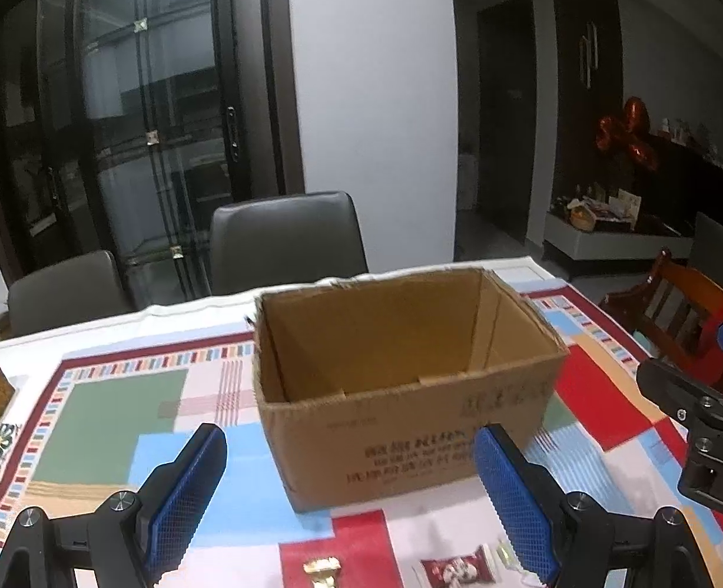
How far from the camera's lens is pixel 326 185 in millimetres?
1293

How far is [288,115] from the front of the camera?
3.768 ft

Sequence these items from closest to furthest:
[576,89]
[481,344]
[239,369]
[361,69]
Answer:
[481,344]
[239,369]
[361,69]
[576,89]

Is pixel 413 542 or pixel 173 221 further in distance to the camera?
pixel 173 221

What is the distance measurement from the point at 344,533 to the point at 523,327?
0.24 metres

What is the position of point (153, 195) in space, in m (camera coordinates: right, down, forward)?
(-0.849, -0.428, 1.282)

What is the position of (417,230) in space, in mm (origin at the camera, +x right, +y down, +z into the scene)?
(224, -259, 1439)

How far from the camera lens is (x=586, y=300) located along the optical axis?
59.3 cm

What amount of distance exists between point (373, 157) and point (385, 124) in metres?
0.13

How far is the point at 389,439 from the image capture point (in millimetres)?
241

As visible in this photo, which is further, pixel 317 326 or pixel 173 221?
pixel 173 221

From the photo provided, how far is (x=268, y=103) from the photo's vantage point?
3.889 feet

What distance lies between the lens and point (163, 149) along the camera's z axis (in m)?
1.20

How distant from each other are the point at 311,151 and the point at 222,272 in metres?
0.61

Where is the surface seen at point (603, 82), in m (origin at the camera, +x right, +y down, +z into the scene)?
(1.686, -1.536, 1.797)

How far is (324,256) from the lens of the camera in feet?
2.91

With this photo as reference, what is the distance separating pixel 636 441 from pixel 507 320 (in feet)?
0.77

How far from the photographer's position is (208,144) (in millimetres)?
1238

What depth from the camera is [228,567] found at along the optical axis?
228 millimetres

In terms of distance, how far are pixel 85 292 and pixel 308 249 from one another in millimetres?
551

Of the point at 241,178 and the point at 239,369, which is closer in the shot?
the point at 239,369

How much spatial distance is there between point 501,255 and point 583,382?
2.35 meters

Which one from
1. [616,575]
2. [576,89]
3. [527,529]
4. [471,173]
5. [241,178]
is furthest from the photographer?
[471,173]
